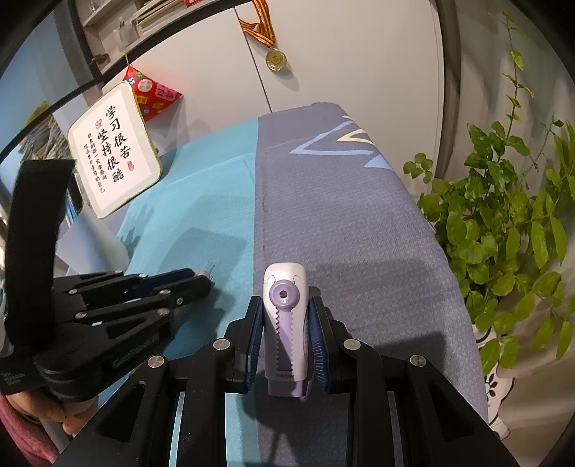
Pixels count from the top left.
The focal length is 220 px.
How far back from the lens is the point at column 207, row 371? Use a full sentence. The z-distance from the camera to the point at column 207, row 371 is 62 mm.
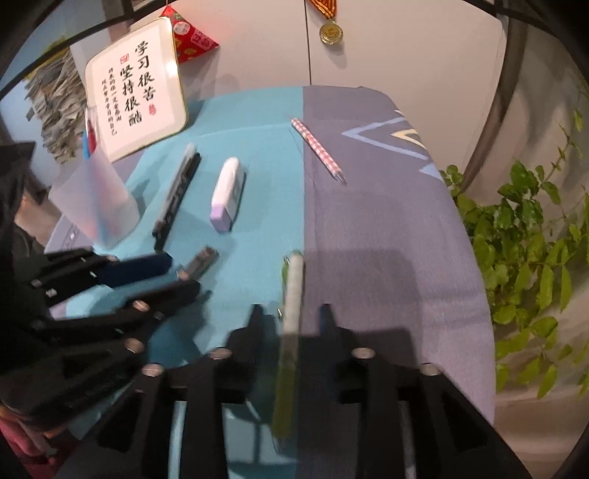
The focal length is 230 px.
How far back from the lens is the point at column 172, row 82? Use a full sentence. The z-distance from the camera to the point at column 172, row 82 is 250 mm.
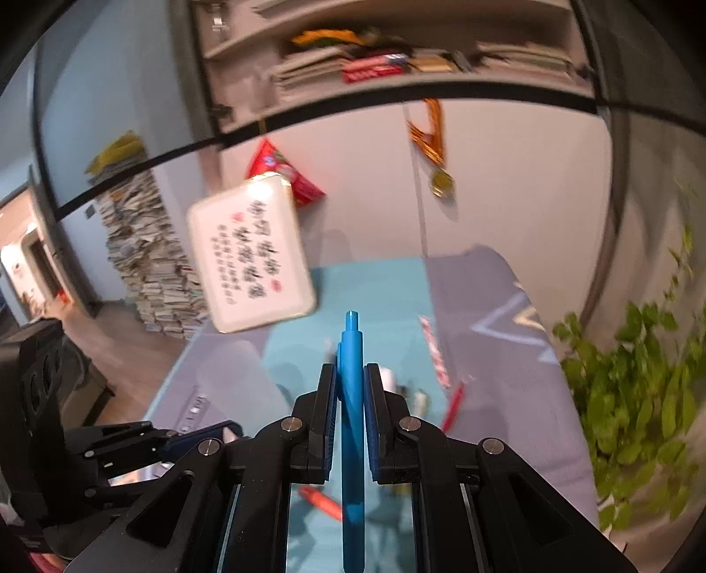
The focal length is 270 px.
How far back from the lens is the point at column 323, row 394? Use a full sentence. The z-distance from the camera to the point at column 323, row 394 is 94 mm.
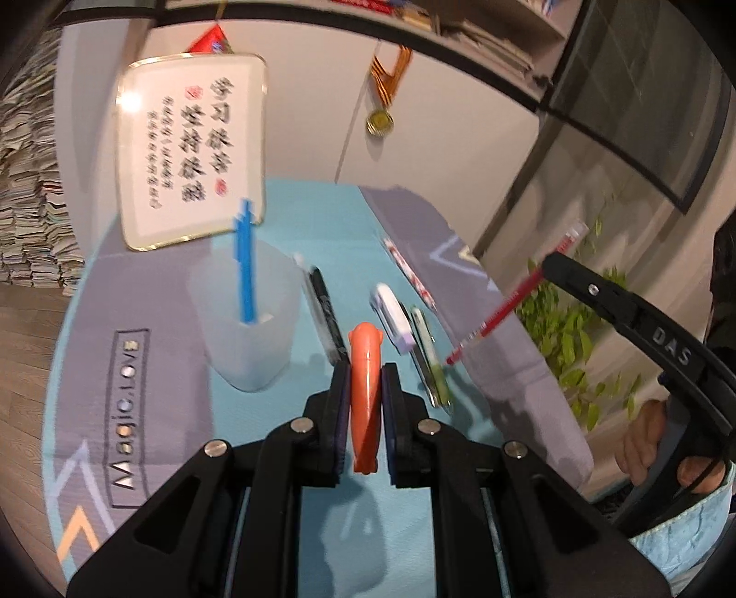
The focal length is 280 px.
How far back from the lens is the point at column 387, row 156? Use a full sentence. The z-distance from the camera to the point at column 387, row 156 is 641 mm.
